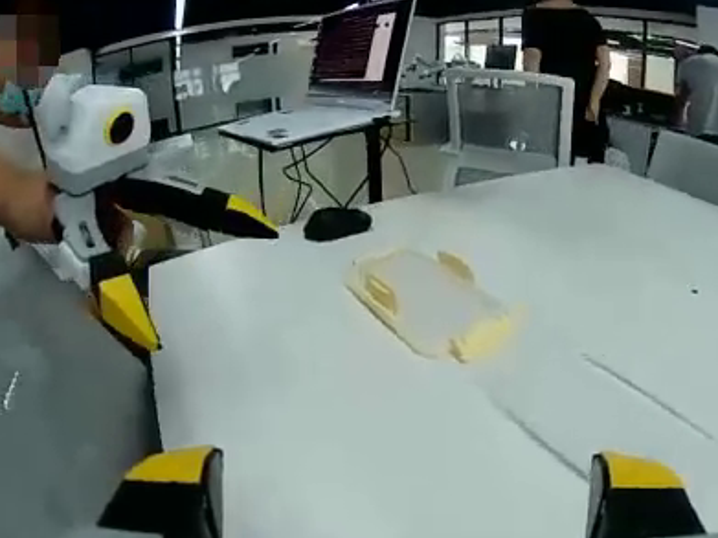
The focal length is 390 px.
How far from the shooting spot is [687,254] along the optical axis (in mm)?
455

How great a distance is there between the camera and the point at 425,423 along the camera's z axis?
0.263m

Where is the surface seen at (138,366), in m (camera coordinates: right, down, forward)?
(-0.214, 0.092, 0.321)

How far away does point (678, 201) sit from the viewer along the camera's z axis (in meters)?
0.692

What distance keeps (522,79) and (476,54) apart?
469.6cm

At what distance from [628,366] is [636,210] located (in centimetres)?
51.4

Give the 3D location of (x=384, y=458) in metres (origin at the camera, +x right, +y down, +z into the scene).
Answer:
(0.015, 0.128, 0.239)

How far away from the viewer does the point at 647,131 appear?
3126 mm

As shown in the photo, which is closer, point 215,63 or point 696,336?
point 696,336

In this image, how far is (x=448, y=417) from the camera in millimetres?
265

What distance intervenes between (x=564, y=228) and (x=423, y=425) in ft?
1.462

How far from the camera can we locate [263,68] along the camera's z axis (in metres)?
5.070

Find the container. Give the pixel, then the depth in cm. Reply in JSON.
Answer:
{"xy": [432, 303], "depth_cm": 39.5}

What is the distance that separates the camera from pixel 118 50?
14.391 feet

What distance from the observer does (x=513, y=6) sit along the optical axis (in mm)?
4144

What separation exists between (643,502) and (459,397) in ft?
0.750

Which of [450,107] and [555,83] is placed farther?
[450,107]

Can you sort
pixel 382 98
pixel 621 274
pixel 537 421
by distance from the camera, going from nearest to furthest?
1. pixel 537 421
2. pixel 621 274
3. pixel 382 98
